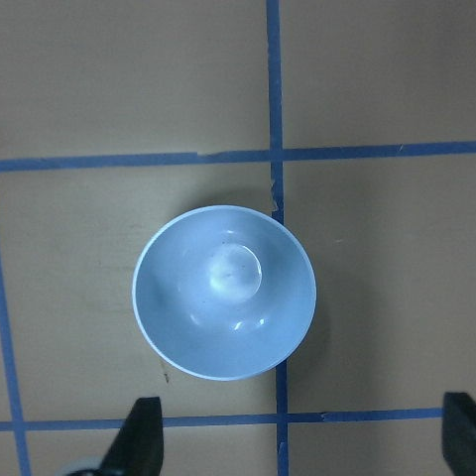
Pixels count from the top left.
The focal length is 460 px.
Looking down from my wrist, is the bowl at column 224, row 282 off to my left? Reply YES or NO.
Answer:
YES
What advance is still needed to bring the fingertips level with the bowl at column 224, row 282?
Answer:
approx. 0.238 meters
